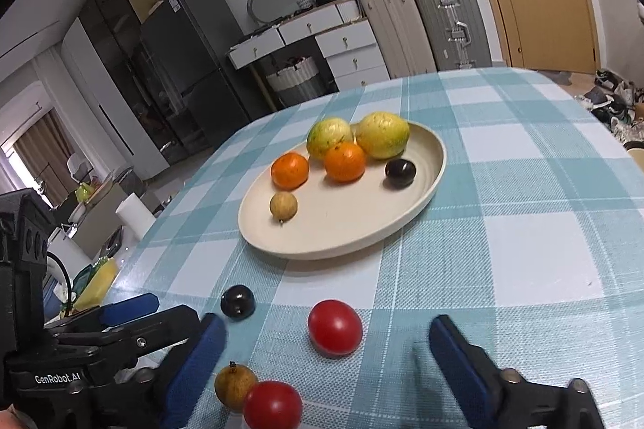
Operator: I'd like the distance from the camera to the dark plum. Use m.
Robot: 0.194 meters.
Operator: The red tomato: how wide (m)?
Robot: 0.030 meters.
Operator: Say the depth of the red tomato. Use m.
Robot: 0.140 meters.
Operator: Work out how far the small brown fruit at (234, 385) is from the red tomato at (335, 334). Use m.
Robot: 0.068 meters.
